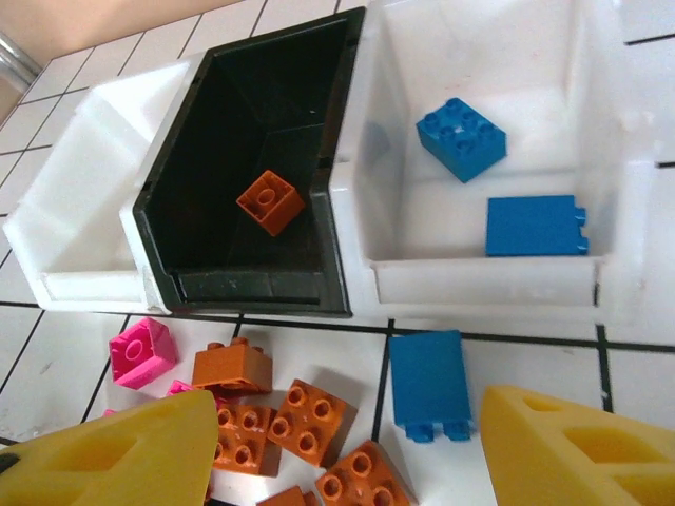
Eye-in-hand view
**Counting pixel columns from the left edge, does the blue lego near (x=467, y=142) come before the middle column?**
no

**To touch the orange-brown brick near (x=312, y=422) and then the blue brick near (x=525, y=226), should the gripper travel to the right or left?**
right

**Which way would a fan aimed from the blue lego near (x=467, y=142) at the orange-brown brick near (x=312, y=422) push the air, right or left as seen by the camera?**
left

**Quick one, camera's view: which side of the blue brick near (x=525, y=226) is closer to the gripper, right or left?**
left

